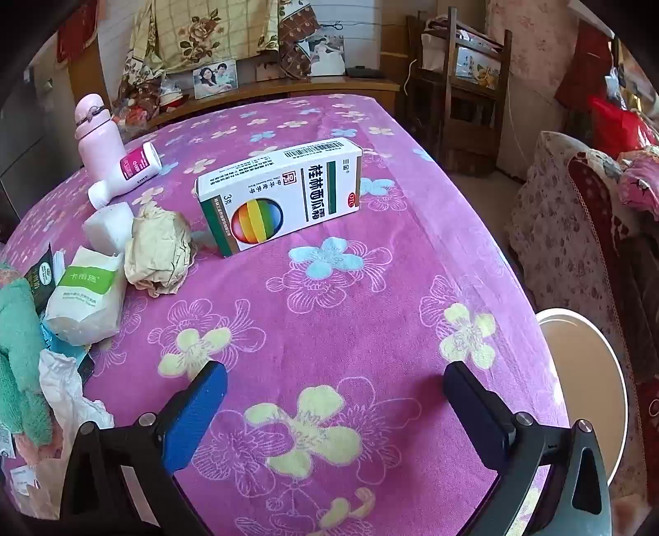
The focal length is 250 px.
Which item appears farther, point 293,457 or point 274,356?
point 274,356

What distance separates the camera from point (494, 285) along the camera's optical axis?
142mm

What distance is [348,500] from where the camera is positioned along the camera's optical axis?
3.11 inches

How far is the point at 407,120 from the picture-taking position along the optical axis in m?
1.255

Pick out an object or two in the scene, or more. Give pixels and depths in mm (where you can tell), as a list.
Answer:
- white medicine box (284, 198): 146 mm
- crumpled beige paper ball (163, 252): 120 mm
- white foam block (109, 229)
- green towel (19, 363)
- round white-rimmed bin (585, 392)
- tissue pack (89, 301)

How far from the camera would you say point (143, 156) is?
0.711 ft

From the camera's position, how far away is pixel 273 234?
0.163m

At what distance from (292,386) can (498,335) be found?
0.377 ft

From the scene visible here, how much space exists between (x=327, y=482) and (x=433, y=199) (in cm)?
21.4

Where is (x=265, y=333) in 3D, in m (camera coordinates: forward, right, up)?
(0.126, -0.034, -0.020)

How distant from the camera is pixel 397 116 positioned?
1268mm

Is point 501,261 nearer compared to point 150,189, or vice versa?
point 501,261

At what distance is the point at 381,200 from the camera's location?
0.631 feet

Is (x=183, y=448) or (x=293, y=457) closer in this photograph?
(x=183, y=448)

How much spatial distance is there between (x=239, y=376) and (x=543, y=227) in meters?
0.840

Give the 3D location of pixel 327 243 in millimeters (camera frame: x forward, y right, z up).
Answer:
(163, -3, 32)

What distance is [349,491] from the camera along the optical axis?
0.267 feet

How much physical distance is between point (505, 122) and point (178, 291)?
5.072ft
